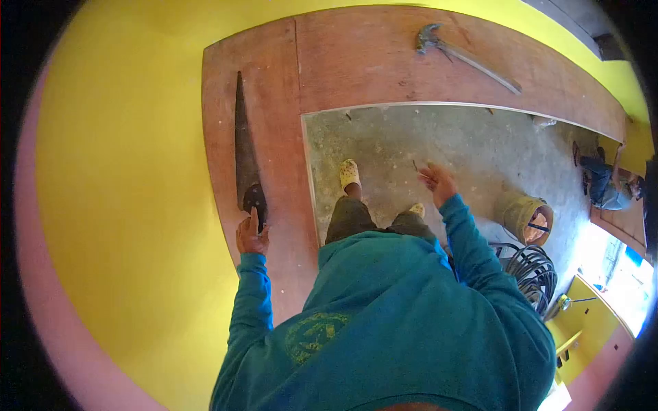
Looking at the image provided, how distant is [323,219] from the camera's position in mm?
1337

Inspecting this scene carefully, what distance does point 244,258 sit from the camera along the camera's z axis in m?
0.477

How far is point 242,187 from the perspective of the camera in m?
0.538

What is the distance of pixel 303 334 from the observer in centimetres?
21.2

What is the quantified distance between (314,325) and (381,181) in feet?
3.588

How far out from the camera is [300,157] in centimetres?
51.6

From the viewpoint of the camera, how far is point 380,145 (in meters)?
1.195

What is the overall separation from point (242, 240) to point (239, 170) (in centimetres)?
18.8

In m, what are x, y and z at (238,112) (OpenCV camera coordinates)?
(-0.262, -0.255, 0.488)

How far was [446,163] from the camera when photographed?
114.3 centimetres

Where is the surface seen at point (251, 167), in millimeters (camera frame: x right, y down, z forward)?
(-222, -103, 526)

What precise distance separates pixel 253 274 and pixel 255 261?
33 millimetres

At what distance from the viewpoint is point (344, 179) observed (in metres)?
1.219

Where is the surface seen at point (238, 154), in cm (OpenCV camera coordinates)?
(-26.0, -14.0, 51.7)

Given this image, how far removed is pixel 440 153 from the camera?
44.70 inches

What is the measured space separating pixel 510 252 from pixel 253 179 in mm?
1698

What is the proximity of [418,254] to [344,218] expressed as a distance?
308mm
